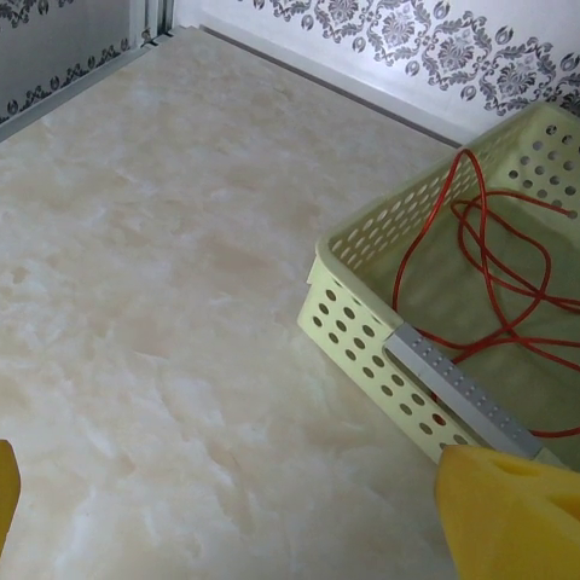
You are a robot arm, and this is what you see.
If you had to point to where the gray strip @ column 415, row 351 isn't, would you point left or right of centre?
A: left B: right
A
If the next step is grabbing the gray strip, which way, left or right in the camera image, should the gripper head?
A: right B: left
A
